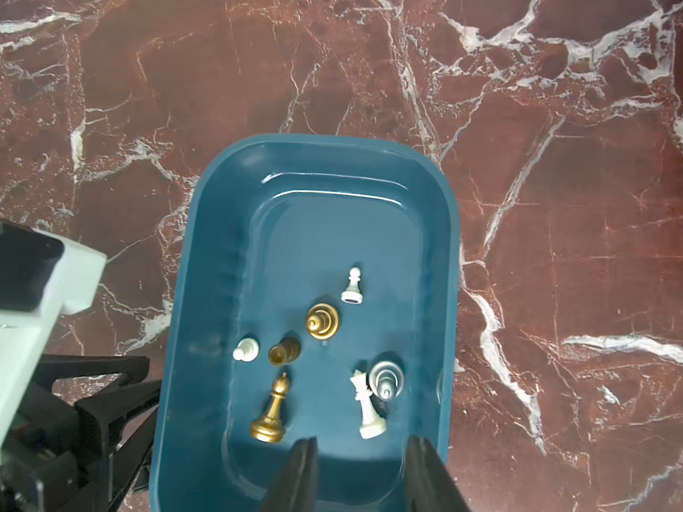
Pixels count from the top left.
### Need depth of the point at [611, 29] from the camera. Report lengths in meters.
0.266 m

### I want to know how far the point at [229, 55] is from the camera. Report lengths in meters.
0.309 m

### Report the depth value at the point at [481, 180]. Report lengths in meters.
0.267 m

### Depth of the point at [588, 80] from the viewer, in meters?
0.265 m

### How far is the point at [275, 444] from where the picture was taken, in meters?
0.262 m

### Depth estimate for the point at [442, 485], please. Report lengths in meters.
0.073 m

